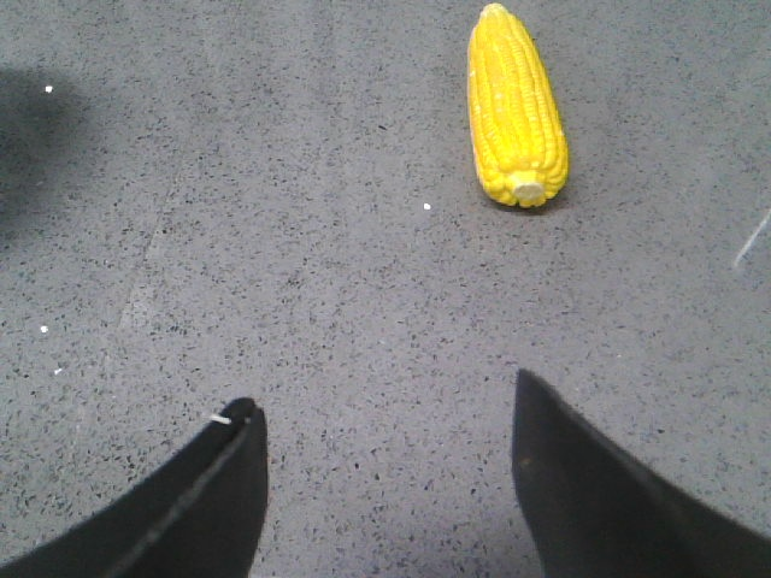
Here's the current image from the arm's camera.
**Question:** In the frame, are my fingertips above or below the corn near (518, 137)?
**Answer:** The fingertips appear below the corn near (518, 137) in the frame.

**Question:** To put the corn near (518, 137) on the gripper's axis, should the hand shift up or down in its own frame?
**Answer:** Move up.

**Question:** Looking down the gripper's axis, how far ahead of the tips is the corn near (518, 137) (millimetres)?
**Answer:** About 233 mm along the axis.

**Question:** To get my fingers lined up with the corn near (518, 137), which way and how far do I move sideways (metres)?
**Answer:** 0.070 m right, more or less.

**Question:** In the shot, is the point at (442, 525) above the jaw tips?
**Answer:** No.

